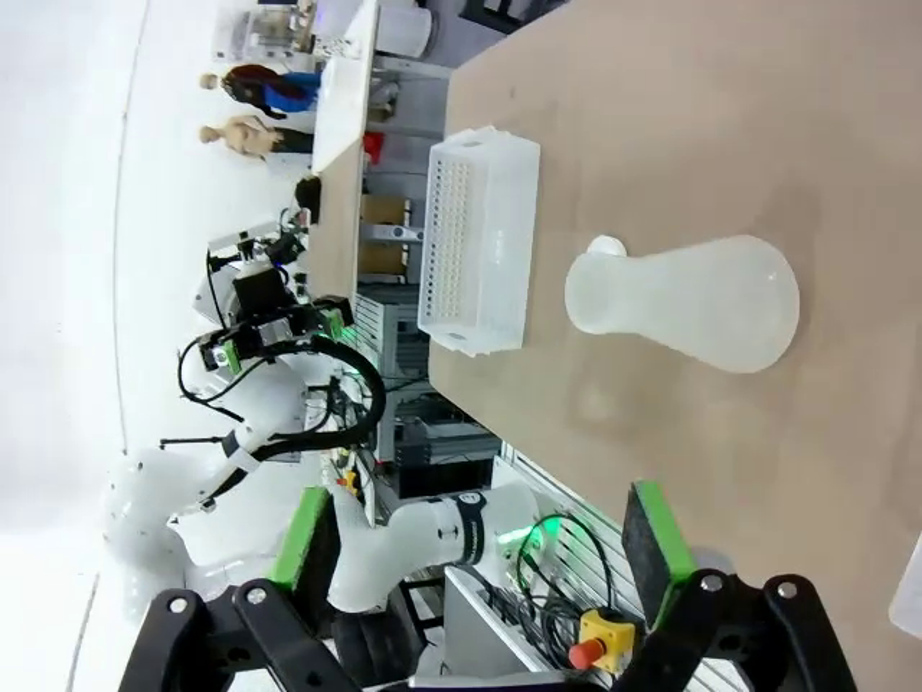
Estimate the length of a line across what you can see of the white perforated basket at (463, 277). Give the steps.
Real size ≈ 28.1 cm
Edge pixels: (471, 355), (486, 129)
Apparent size = √((486 - 471)² + (355 - 129)²) = 226 px
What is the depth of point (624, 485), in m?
0.500
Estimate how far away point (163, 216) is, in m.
3.902
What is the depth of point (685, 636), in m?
0.078
